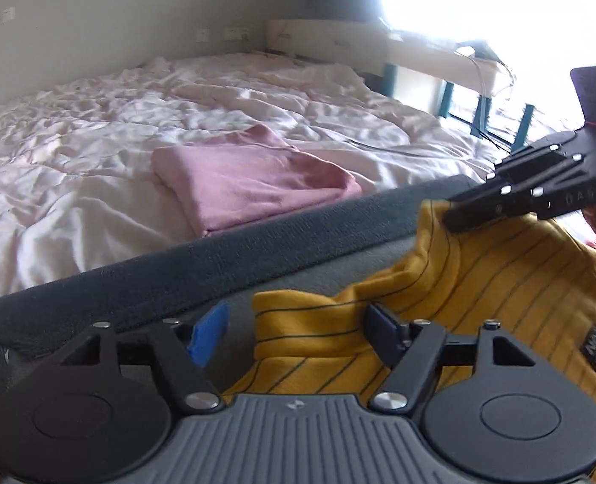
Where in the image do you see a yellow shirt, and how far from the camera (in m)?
[490, 306], 0.162 m

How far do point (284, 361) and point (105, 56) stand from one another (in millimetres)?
1873

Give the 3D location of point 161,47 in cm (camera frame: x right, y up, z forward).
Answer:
(-76.2, 106.8, 140.9)

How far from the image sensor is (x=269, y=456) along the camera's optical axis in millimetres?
46

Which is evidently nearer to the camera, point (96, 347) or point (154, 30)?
point (96, 347)

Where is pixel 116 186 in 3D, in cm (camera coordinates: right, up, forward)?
(-23.0, 6.9, 35.3)

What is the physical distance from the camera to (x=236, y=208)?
0.910 feet

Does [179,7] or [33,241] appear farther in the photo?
[179,7]

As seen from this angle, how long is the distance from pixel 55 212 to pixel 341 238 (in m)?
0.33

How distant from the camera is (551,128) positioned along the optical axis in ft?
3.20

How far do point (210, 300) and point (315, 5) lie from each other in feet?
6.12

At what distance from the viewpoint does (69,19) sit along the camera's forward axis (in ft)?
3.37

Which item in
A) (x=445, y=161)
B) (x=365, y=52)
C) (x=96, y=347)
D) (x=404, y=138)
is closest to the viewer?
(x=96, y=347)

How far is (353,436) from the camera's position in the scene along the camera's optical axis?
0.05 m

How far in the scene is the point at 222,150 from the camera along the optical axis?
1.194 ft

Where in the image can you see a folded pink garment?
(247, 182)

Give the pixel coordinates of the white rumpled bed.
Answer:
[86,135]

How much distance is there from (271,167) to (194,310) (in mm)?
210

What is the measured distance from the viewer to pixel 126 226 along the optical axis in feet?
0.90

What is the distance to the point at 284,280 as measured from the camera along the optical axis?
0.664 ft

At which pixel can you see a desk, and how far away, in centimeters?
(383,46), 90.3 centimeters
